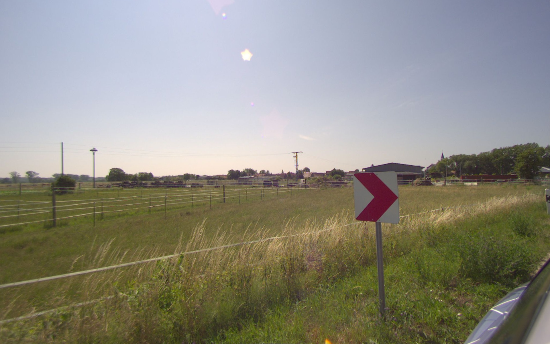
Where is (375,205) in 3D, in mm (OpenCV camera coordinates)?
(9111, 3129, 24835)

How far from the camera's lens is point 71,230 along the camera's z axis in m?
16.2

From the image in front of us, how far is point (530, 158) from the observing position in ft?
224

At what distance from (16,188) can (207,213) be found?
4657 cm

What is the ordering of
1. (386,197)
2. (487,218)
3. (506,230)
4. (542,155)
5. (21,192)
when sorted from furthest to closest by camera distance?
(542,155) > (21,192) > (386,197) > (487,218) > (506,230)

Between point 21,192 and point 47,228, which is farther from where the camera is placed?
point 21,192

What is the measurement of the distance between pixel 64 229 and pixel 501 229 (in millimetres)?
21042

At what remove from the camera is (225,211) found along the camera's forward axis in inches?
901

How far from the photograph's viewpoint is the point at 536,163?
226ft

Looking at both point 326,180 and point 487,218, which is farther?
point 326,180

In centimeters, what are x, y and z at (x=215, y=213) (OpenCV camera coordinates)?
(-418, 326, 2147)

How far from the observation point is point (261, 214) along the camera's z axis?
1993cm

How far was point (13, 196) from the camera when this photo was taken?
4683cm

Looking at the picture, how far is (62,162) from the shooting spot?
56.4 m

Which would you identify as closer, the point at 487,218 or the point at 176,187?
the point at 487,218

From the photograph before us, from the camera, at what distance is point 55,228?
1718cm

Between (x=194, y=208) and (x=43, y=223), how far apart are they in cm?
1202

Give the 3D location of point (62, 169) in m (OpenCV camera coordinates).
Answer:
(-41.45, 0.22, 56.38)

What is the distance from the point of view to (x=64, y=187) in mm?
56113

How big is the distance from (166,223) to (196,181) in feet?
193

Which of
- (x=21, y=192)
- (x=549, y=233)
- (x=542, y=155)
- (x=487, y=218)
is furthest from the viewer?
(x=542, y=155)

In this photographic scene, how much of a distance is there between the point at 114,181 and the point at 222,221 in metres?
71.9

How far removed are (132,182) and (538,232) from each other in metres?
85.3
